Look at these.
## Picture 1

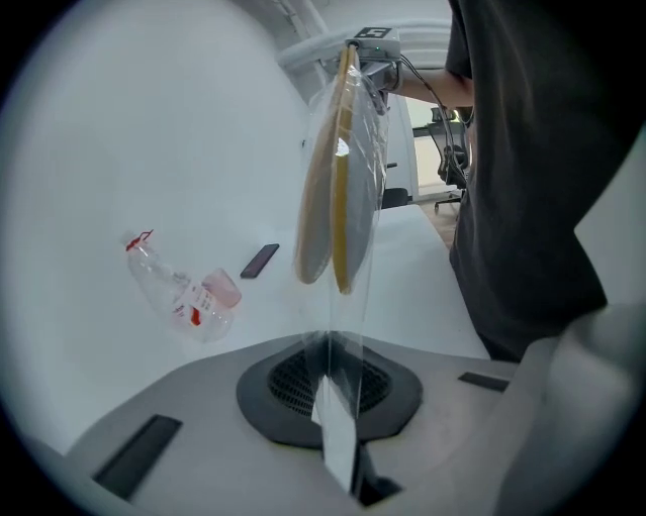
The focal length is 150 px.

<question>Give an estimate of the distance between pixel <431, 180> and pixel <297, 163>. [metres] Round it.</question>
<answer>I get 2.16 meters.</answer>
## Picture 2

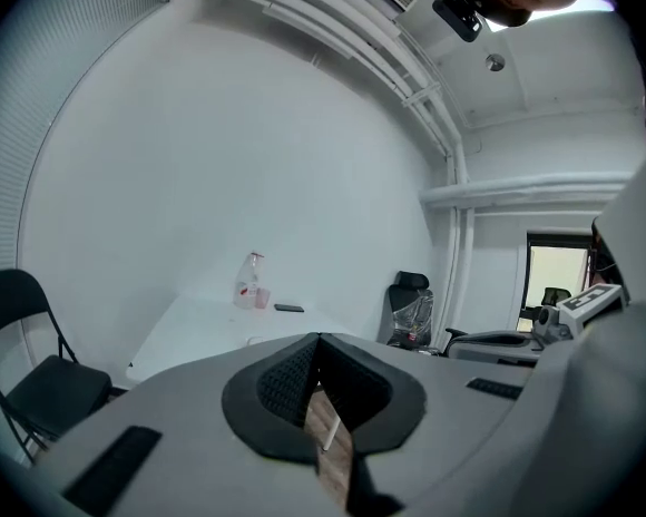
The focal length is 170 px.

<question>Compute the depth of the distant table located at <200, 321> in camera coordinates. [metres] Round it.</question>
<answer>The depth is 0.54 meters.</answer>
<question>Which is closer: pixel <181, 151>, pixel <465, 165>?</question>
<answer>Pixel <181, 151> is in front.</answer>
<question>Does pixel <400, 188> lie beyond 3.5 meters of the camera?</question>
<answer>no</answer>
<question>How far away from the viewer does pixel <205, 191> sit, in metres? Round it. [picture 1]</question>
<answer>Its depth is about 0.37 meters.</answer>
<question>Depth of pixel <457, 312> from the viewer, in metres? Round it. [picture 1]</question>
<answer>0.20 meters or so.</answer>
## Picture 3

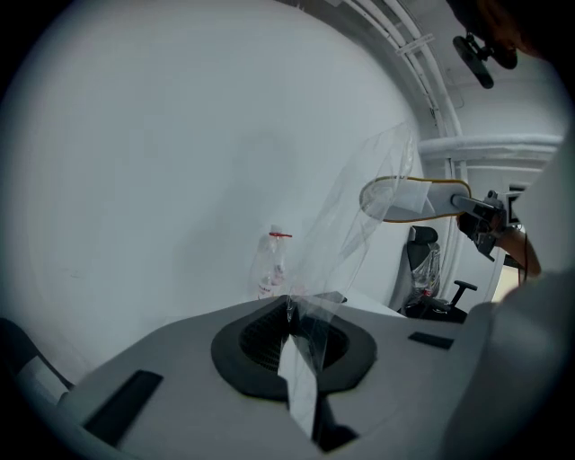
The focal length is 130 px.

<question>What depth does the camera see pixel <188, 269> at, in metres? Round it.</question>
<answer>Depth: 0.32 meters.</answer>
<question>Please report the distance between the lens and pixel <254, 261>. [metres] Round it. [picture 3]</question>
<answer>Maybe 0.41 meters.</answer>
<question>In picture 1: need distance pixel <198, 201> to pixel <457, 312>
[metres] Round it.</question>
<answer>I'd say 0.65 meters.</answer>
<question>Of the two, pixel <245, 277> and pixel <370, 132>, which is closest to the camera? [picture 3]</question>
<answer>Pixel <245, 277> is nearer the lens.</answer>
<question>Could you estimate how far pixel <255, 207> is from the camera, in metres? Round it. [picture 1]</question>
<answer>About 0.59 meters from the camera.</answer>
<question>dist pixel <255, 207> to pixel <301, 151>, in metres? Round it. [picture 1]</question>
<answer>approx 0.84 meters</answer>
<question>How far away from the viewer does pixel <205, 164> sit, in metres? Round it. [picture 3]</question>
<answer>Its depth is about 0.30 meters.</answer>
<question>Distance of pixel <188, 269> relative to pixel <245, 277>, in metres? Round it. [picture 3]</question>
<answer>It comes to 0.17 meters.</answer>
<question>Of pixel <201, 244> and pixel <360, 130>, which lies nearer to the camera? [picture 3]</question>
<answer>I'd say pixel <201, 244>.</answer>
